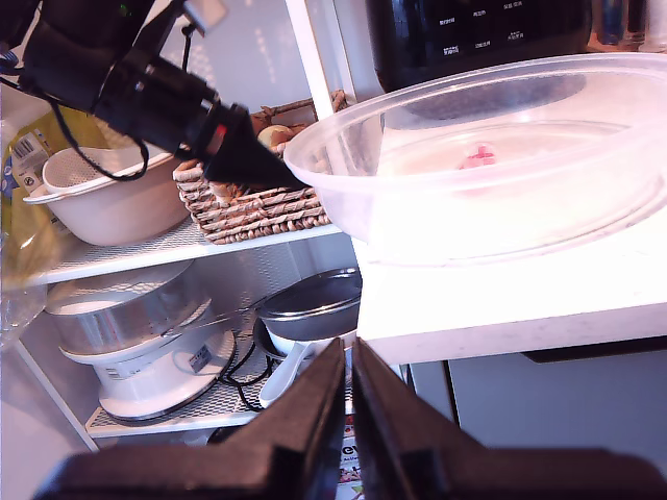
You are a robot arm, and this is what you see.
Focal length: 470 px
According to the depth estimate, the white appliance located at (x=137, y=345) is 0.799 m from the camera.
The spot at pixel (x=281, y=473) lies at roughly 0.058 m from the camera.
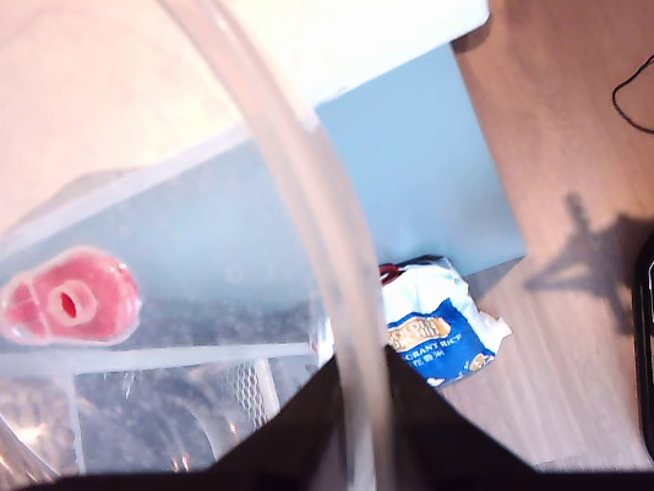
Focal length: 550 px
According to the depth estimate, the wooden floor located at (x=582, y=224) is 0.996 m from the camera.
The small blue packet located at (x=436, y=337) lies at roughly 0.947 m from the camera.
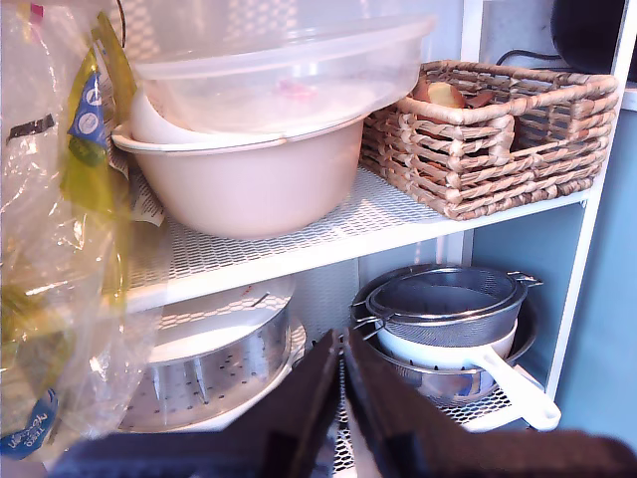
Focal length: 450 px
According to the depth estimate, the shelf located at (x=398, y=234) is 0.445 m from the camera.
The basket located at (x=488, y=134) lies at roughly 0.400 m from the camera.
